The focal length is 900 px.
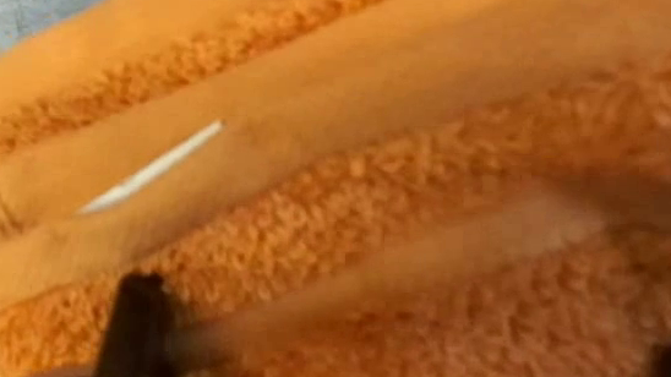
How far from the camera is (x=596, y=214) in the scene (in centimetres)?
12.3

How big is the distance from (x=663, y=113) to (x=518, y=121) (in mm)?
17

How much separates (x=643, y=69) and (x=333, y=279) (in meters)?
0.049

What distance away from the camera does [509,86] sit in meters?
0.119

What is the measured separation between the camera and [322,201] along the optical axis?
0.410 feet

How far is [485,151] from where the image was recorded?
0.399 ft

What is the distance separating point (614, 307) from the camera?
0.126 meters

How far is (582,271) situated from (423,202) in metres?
0.023

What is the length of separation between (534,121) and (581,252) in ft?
0.065

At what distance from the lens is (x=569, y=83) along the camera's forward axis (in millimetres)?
118

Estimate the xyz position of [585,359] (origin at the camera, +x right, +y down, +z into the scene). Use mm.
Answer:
(34, 24, 126)

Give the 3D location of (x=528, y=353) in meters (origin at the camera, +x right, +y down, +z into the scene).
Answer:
(0.027, 0.023, 0.127)

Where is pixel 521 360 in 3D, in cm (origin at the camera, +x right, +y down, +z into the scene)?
(2.6, 2.4, 12.7)

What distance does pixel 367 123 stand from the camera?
123mm

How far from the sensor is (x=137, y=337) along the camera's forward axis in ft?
0.404

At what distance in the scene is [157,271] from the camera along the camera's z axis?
0.436ft
